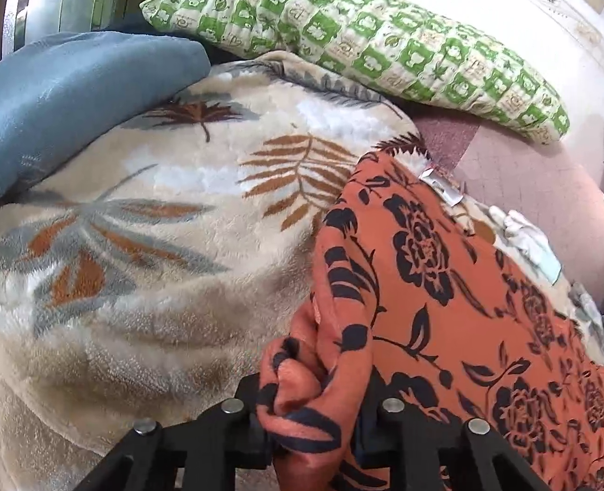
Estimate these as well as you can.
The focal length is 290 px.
1. Which one is closer to the lens, the spot at column 400, row 359 or the spot at column 190, row 445, in this image?
It's the spot at column 190, row 445.
2. Pick the farther one: the spot at column 108, row 345 or the spot at column 83, row 140.
I'd go with the spot at column 83, row 140.
3. Distance from camera to the spot at column 465, row 119 minus distance to the spot at column 214, row 439: what is it? Use meters.
Roughly 0.305 meters farther from the camera.
4. what depth is the spot at column 377, row 94 at
Use meters.
Maybe 0.364 meters.
5. What's the length of the vector from the spot at column 108, row 345 to the spot at column 190, row 445? Use meters.
I'd say 0.059 meters.
6. Work out how far the spot at column 214, row 439 is from the spot at column 377, row 94. Use meters.
Around 0.428 meters, point to point.
7. The spot at column 83, row 140 and the spot at column 400, row 359: distance? Use meters.
Just about 0.266 meters.
